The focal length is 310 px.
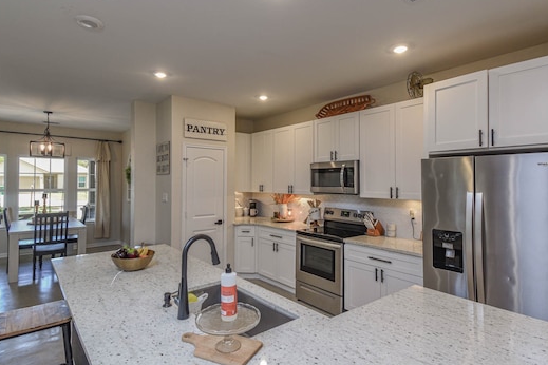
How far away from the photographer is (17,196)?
20.1 feet

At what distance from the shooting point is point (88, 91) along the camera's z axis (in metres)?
3.90

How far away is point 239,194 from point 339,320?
13.8 ft

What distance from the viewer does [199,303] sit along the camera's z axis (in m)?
1.57

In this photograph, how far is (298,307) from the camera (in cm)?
157

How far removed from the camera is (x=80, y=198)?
6.85 meters

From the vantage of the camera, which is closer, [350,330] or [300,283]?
[350,330]

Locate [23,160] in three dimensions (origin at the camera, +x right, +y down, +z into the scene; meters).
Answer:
(-4.99, -0.43, 6.20)

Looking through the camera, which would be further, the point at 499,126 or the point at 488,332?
the point at 499,126

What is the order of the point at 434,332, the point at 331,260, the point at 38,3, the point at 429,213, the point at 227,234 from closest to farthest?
the point at 434,332, the point at 38,3, the point at 429,213, the point at 331,260, the point at 227,234

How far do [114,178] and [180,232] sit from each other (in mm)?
3889

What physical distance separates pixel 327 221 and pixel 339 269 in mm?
966

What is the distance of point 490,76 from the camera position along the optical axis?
7.67ft

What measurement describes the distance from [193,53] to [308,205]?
272 cm

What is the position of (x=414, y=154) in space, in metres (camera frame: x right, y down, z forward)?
(1.39, -0.28, 3.12)

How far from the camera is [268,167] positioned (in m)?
4.85

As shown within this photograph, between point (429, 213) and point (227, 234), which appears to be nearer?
point (429, 213)

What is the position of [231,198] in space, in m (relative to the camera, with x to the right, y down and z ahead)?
(-0.63, 0.24, 4.64)

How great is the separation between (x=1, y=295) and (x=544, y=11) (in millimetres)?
6163

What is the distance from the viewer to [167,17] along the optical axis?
2.14 meters

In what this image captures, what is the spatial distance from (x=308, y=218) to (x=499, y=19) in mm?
3101

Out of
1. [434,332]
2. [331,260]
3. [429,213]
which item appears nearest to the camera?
[434,332]

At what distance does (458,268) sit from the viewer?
2.35 m
